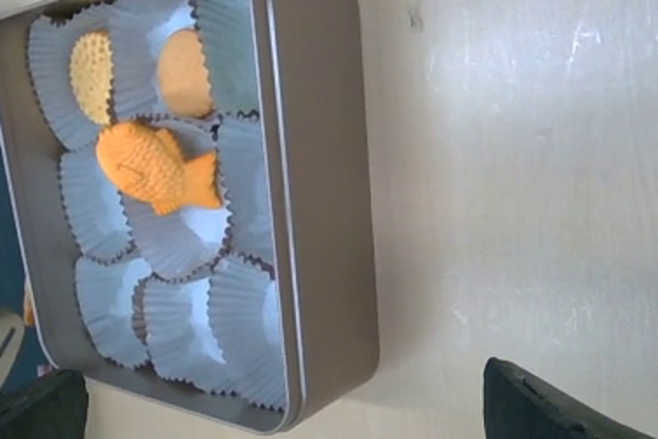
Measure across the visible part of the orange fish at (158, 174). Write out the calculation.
Real size ≈ 3.2 cm
Edge pixels: (146, 202), (175, 139)
Size in pixels = sqrt((175 - 146)^2 + (202 - 139)^2) = 69 px
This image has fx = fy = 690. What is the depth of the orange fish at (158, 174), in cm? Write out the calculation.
Distance = focal length * real size / size in pixels = 690 * 3.2 / 69 = 32.0 cm
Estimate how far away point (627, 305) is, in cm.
23.0
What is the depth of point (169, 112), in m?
0.333
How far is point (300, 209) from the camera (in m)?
0.248
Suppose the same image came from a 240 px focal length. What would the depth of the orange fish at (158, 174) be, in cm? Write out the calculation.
Distance = focal length * real size / size in pixels = 240 * 3.2 / 69 = 11.1 cm
